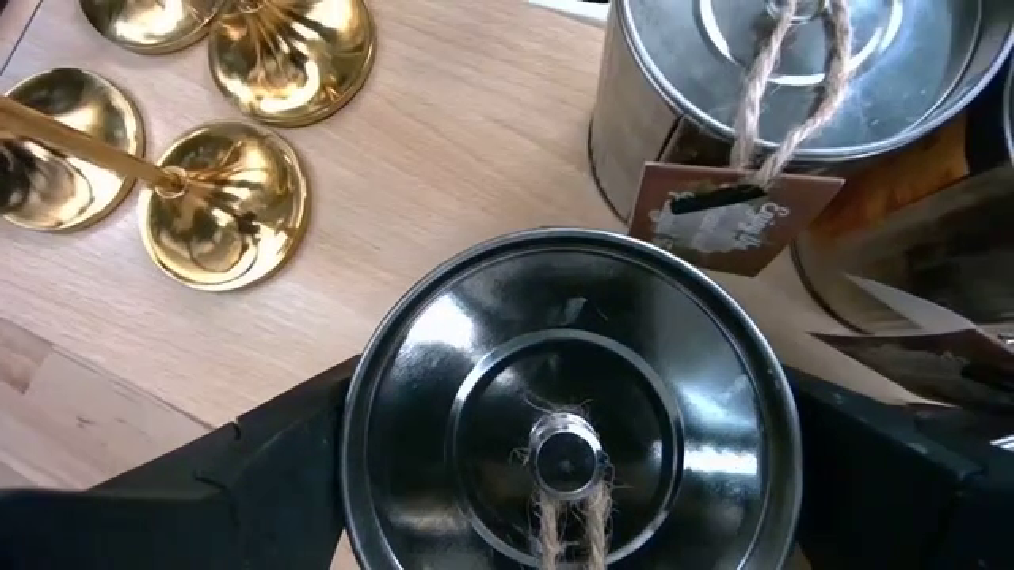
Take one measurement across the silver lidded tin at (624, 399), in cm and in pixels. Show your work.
Real size ≈ 7.0 cm
Endpoints: (347, 399), (791, 399)
Apparent size = 791 - 347 = 444 px
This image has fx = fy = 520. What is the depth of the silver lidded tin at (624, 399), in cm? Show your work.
Depth = focal length * real size / apparent size = 520 * 7.0 / 444 = 8.2 cm
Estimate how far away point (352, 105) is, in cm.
20.1
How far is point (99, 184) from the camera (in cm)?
19.9
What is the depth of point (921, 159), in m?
0.109
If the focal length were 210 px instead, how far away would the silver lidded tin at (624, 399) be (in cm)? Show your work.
Depth = focal length * real size / apparent size = 210 * 7.0 / 444 = 3.3 cm
